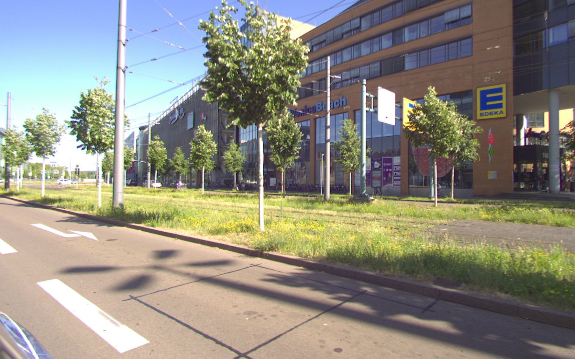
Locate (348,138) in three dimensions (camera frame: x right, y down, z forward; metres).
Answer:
(6.26, -4.04, 34.77)

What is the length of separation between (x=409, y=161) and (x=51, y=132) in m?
33.2

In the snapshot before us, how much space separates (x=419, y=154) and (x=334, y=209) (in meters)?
22.5

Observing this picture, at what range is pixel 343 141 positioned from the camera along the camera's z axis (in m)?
34.3

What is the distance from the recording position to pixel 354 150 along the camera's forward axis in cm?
3359

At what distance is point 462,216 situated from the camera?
1464 cm

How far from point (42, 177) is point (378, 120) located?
2332 cm

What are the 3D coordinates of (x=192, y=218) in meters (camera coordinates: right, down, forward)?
(-3.17, 1.28, 11.69)

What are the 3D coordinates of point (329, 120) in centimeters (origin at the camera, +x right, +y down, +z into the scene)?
(281, -386, 2291)

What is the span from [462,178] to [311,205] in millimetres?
19956

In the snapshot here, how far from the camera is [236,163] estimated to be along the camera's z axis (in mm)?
49037

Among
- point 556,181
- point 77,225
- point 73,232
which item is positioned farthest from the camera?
point 556,181

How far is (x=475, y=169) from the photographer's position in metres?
32.7

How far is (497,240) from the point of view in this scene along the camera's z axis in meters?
9.11

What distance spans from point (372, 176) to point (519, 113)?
19.7 m

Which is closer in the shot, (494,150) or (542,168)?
(494,150)

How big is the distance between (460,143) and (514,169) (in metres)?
18.5

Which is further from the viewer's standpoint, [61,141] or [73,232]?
[61,141]

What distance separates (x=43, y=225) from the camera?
11.5 metres

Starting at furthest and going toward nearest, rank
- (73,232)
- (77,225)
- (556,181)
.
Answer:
(556,181) → (77,225) → (73,232)

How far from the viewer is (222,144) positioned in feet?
230

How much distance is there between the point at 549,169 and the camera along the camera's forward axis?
3484 centimetres

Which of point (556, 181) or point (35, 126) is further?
point (556, 181)
